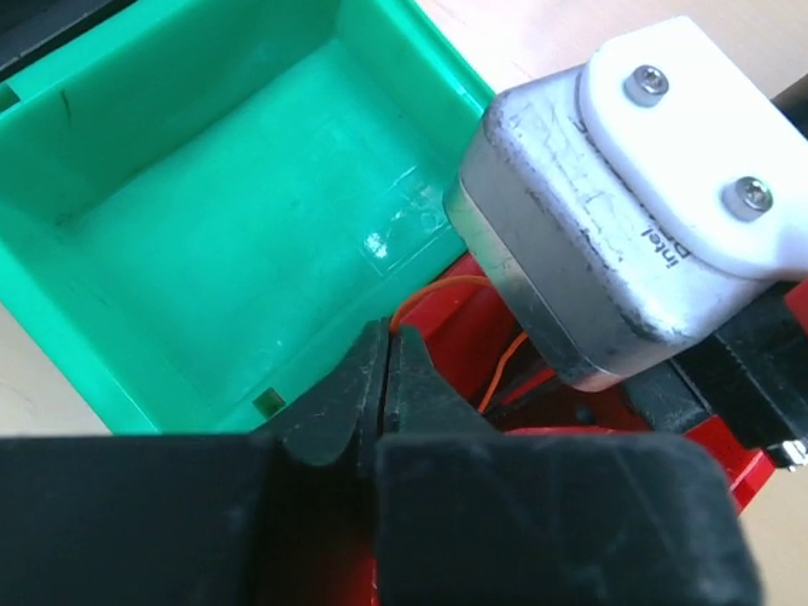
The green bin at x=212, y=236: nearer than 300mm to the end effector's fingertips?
yes

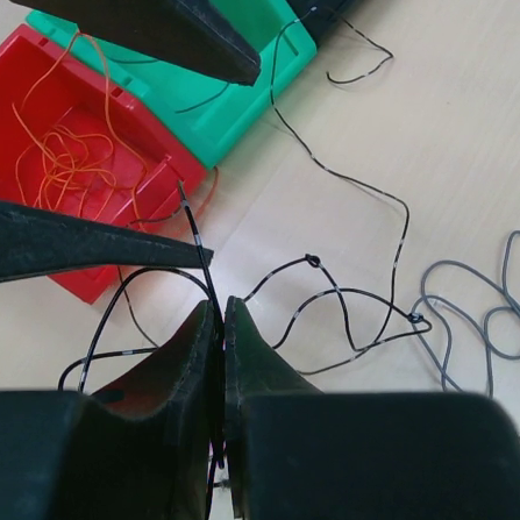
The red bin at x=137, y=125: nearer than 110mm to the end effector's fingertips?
no

